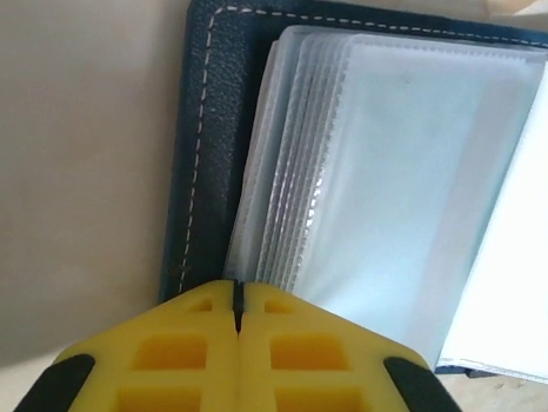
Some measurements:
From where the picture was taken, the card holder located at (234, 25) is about 7.5 cm away.
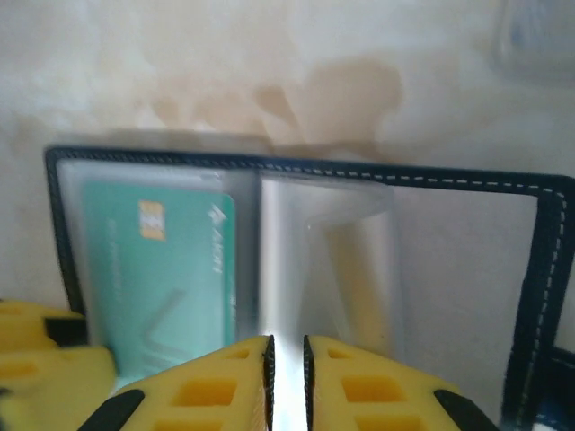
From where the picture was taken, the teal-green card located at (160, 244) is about 10.1 cm away.
